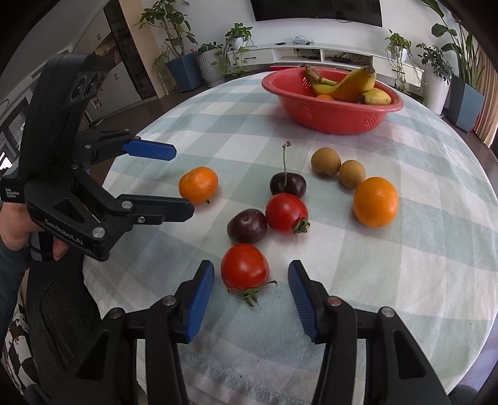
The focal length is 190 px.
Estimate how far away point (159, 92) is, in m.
2.328
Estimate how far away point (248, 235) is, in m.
0.129
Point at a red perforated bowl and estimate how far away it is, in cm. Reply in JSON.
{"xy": [326, 116], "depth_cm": 17.1}
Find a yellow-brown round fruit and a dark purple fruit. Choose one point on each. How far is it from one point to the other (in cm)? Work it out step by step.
Yellow-brown round fruit: at (351, 170), depth ≈ 14.3 cm
Dark purple fruit: at (248, 226), depth ≈ 12.9 cm
Offset in the image plane ≈ 10.0 cm
Depth offset = 14.3 − 12.9 = 1.4 cm
Straight-line distance = √(offset in the image plane² + depth offset²) = √(10.0² + 1.4²) = 10.1 cm
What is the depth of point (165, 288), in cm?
13.4
